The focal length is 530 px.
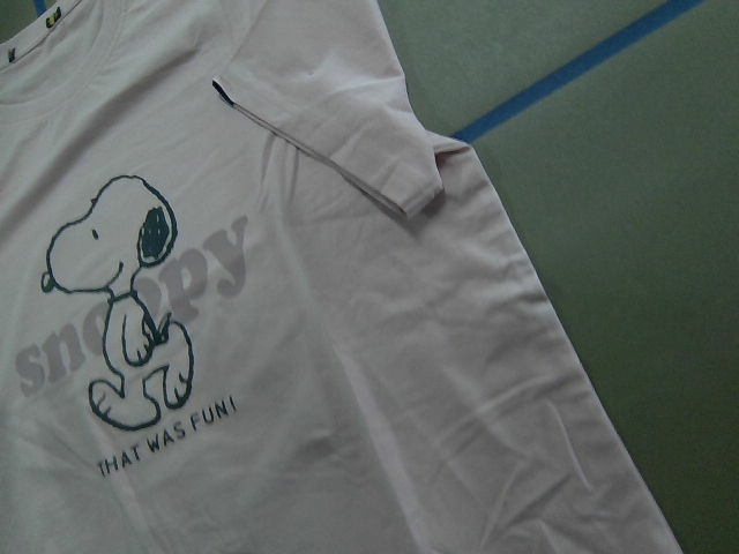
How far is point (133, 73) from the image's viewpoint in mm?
384

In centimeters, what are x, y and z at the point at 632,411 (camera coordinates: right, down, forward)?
(12.0, 6.3, 24.6)

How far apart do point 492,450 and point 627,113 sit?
18.0 cm

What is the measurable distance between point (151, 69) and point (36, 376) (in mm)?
232

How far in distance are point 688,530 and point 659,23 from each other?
0.239m

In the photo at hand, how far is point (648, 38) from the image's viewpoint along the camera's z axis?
0.266 metres

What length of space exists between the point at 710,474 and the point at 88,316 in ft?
1.222

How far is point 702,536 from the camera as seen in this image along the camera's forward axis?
0.229 meters

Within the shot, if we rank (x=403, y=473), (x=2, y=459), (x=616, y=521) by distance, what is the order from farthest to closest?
(x=2, y=459)
(x=403, y=473)
(x=616, y=521)

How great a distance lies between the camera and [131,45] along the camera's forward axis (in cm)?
38.9

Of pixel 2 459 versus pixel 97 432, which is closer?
pixel 97 432

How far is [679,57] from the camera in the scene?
260 mm

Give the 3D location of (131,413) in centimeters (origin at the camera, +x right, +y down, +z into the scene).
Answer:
(-15.4, 8.9, 34.2)

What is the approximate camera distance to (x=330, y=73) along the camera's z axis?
12.79 inches

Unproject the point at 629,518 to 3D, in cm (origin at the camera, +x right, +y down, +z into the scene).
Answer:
(11.6, 10.9, 23.9)

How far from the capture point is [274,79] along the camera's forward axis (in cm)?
33.9

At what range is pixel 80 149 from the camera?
1.286 feet

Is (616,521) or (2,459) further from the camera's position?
(2,459)

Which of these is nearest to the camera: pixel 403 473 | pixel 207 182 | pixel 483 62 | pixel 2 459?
pixel 403 473

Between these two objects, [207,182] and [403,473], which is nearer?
[403,473]

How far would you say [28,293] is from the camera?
39.0 cm

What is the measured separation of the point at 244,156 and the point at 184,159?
47mm

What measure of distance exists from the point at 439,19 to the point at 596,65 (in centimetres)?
9.3
